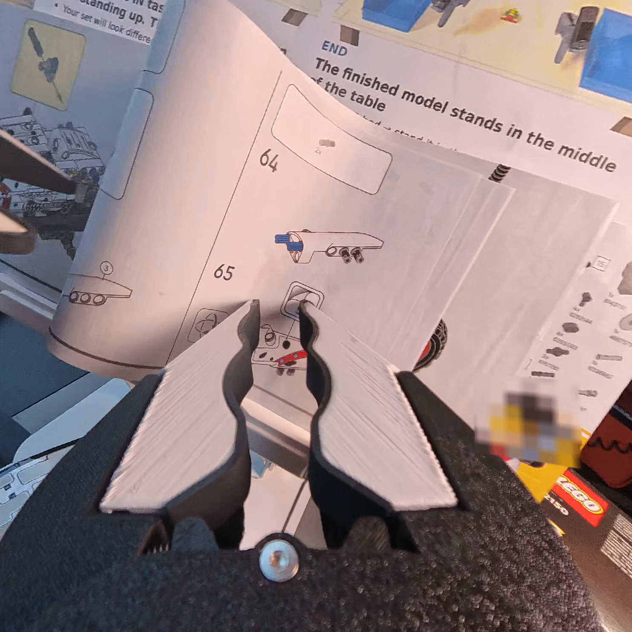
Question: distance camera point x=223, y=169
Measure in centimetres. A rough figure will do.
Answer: 13 centimetres.

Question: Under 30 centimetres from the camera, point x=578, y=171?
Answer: Yes.

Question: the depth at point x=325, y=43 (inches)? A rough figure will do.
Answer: 6 inches.

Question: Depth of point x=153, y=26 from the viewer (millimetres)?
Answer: 159 millimetres.

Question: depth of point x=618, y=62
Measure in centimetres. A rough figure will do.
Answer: 14 centimetres.

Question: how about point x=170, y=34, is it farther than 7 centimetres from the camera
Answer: Yes.

